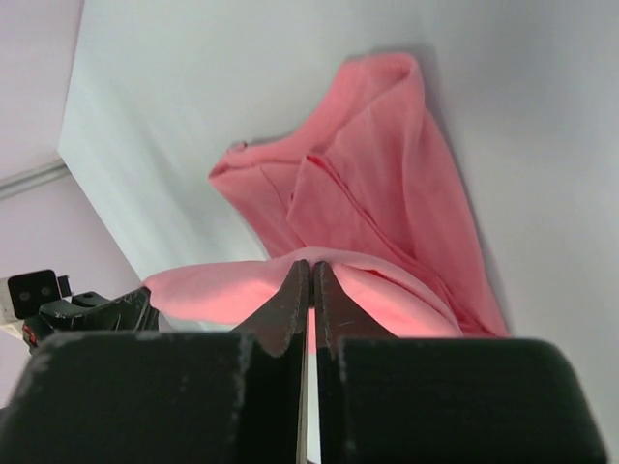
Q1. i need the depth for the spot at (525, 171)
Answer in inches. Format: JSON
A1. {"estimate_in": 8.0}

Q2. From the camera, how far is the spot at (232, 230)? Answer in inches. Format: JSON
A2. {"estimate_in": 16.7}

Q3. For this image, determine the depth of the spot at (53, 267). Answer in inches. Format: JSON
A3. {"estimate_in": 31.0}

